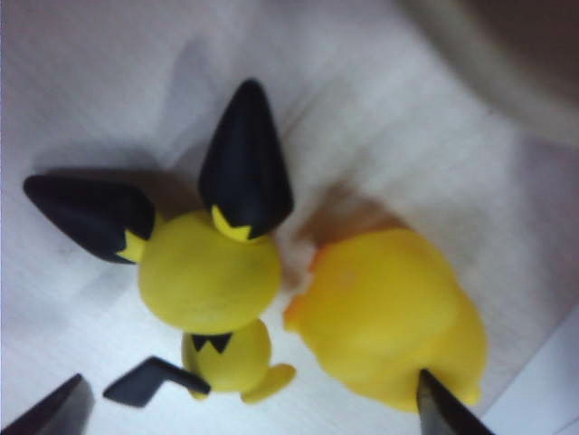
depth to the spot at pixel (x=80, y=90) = 9.4cm
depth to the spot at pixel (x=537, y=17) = 9.4cm
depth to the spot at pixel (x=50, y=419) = 7.9cm
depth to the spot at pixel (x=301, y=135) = 10.2cm
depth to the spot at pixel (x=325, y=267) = 10.2cm
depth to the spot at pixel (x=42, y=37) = 8.9cm
